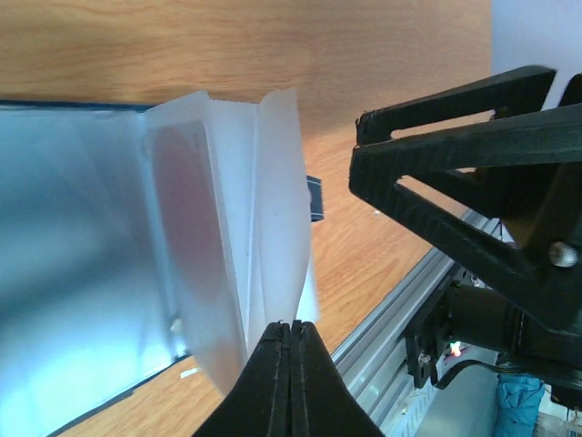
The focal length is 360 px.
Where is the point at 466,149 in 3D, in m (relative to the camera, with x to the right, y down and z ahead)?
(0.049, -0.018, 0.097)

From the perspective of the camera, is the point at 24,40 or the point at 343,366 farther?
the point at 343,366

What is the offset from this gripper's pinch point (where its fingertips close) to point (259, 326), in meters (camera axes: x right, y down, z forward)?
(-0.012, 0.012, 0.052)

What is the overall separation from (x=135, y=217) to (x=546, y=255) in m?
0.131

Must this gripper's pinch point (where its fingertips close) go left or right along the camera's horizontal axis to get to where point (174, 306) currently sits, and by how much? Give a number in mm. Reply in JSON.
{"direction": "left", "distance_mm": 45}

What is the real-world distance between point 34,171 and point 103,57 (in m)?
0.046

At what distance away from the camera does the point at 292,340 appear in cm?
8.2

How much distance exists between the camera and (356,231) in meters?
0.255

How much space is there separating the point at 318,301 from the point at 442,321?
8.48 inches

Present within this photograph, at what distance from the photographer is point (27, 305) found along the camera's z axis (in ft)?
0.330

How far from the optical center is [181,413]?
0.503 ft

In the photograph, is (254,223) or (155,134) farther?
(254,223)

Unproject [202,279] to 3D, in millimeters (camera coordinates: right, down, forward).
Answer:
(-31, 23, 130)

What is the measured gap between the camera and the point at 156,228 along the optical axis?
0.437ft

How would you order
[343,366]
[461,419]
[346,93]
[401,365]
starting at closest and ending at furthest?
1. [346,93]
2. [343,366]
3. [401,365]
4. [461,419]

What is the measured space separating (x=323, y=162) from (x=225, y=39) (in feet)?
0.300

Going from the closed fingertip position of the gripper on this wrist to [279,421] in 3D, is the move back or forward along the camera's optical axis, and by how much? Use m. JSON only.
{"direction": "back", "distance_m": 0.040}

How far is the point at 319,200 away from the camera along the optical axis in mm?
190

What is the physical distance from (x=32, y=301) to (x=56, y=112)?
57 millimetres

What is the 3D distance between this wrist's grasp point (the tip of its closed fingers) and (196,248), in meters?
0.053

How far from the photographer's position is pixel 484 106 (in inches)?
5.72

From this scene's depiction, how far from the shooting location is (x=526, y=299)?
0.339 ft

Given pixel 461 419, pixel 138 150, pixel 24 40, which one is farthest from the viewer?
pixel 461 419

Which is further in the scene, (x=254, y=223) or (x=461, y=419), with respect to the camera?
(x=461, y=419)

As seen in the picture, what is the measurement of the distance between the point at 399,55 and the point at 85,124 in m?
0.257

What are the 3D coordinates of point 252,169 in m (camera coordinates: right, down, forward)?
(-0.015, -0.020, 0.153)

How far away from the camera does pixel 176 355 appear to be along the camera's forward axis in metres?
0.145
